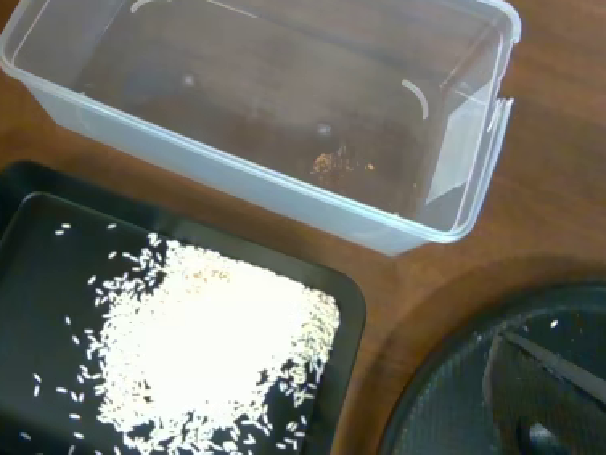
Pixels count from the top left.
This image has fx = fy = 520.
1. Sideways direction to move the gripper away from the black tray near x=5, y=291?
right
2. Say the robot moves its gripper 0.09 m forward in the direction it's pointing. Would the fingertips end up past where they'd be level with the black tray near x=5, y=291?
No
